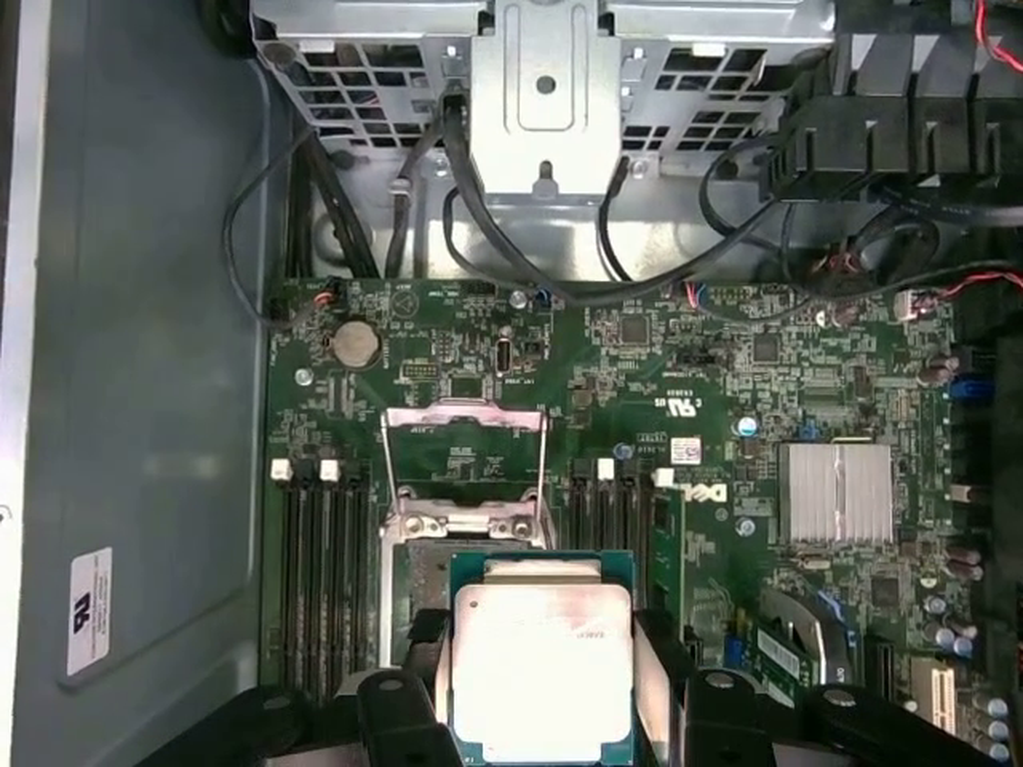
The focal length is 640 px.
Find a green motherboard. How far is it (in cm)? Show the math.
Pixel: (673, 406)
Edges: (264, 488), (948, 495)
Size in pixels = sqrt((948 - 264)**2 + (495 - 488)**2) = 684 px
True size ~ 30.0 cm
Distance = focal length * true size / size in pixels = 640 * 30.0 / 684 = 28.1 cm
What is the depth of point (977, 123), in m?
0.21
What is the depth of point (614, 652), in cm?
15.0
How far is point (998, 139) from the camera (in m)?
0.21
